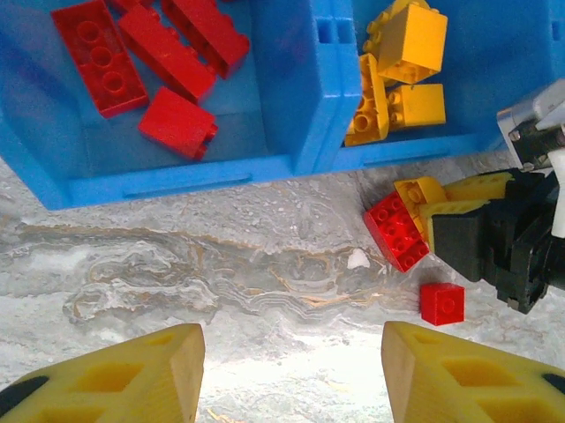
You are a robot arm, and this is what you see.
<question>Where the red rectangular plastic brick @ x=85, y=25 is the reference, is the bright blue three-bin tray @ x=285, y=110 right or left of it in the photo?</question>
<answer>Right</answer>
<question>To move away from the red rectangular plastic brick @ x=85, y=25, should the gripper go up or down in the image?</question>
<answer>Down</answer>
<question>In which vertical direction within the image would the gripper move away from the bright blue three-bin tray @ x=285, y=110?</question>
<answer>Down</answer>
